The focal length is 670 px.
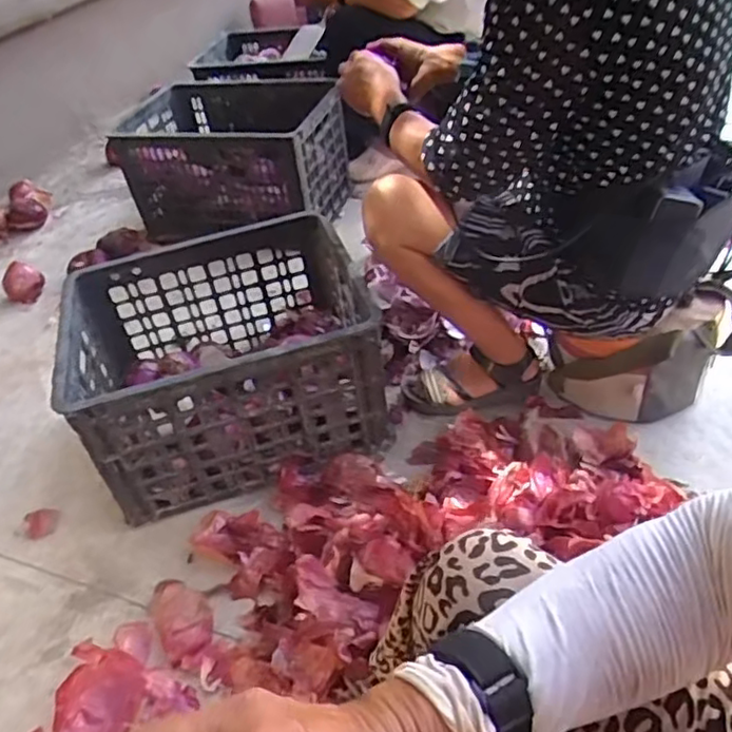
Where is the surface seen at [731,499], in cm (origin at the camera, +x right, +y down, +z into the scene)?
(19.5, 7.1, 35.6)

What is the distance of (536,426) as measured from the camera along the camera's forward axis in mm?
1035

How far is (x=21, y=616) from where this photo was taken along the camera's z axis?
0.91m

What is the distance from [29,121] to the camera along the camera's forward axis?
168.5 cm

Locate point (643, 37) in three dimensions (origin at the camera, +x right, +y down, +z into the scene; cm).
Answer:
(30.2, -35.6, 72.2)

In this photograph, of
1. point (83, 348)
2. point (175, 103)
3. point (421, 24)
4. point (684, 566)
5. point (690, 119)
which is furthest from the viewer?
point (175, 103)

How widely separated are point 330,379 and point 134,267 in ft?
1.29

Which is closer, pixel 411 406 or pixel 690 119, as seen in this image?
pixel 690 119

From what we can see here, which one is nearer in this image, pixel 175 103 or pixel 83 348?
pixel 83 348

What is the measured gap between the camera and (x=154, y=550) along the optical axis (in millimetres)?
965

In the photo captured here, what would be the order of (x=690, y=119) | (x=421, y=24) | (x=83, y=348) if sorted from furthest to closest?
(x=421, y=24), (x=83, y=348), (x=690, y=119)

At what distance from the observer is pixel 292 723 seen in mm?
268

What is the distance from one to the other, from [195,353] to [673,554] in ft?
3.06

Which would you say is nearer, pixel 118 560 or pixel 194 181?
pixel 118 560

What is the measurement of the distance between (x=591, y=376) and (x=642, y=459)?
0.465 feet

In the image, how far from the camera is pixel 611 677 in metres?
0.32

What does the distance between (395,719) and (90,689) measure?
635 mm

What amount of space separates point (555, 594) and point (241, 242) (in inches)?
34.28

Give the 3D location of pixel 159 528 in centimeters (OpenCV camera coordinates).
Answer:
(-30.6, 24.2, 98.7)

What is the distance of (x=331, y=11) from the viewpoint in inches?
52.07

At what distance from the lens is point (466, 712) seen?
0.30 metres

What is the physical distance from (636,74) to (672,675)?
636 millimetres

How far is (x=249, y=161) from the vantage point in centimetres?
134.2
